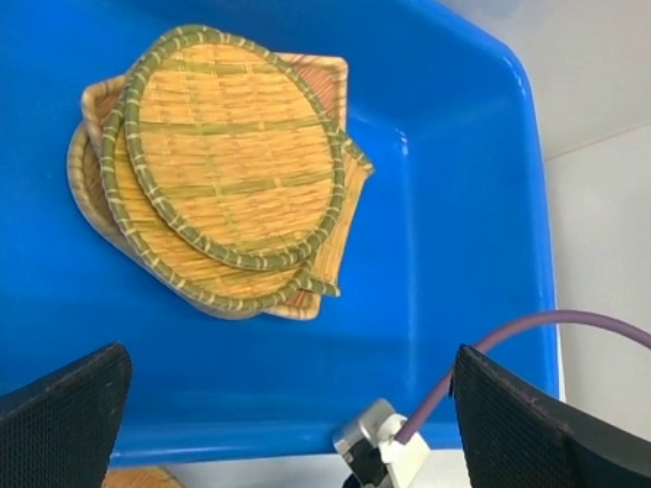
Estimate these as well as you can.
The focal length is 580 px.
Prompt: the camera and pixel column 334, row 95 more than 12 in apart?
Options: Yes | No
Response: Yes

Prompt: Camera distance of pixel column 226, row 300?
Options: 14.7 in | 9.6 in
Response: 14.7 in

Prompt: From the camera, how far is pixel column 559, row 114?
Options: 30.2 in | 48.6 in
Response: 30.2 in

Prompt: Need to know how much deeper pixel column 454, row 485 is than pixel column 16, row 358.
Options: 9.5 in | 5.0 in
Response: 9.5 in

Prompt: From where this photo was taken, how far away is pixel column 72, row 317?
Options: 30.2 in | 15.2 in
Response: 15.2 in

